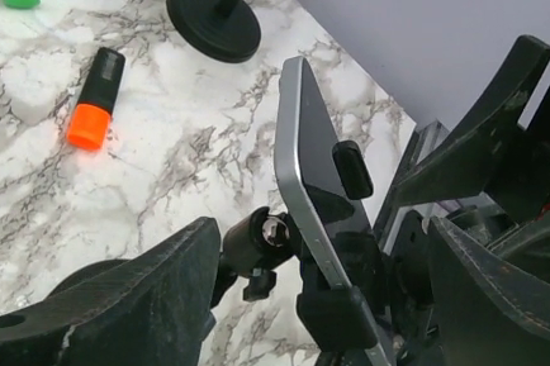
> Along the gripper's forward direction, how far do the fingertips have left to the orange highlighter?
19.3 cm.
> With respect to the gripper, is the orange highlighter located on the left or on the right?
Left.
